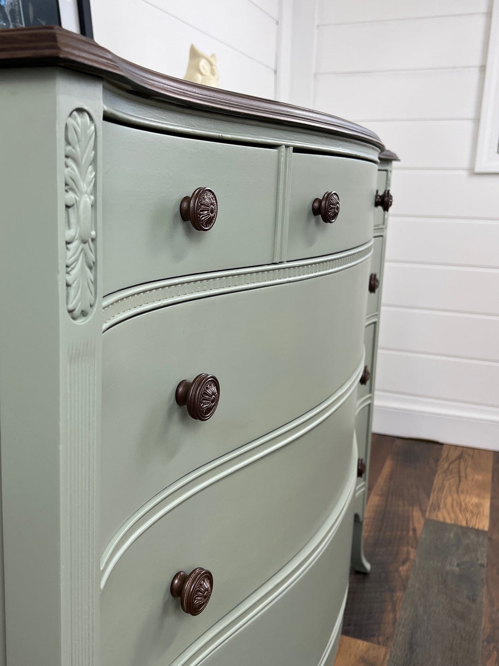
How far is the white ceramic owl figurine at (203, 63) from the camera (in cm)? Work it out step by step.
Endpoints: (192, 44), (185, 80)
Actual size ≈ 7.3 cm
Apparent size = √((192 - 185)² + (80 - 44)²) = 37 px
Focal length ≈ 640 px
Distance = focal length × actual size / apparent size = 640 × 7.3 / 37 = 126.3 cm
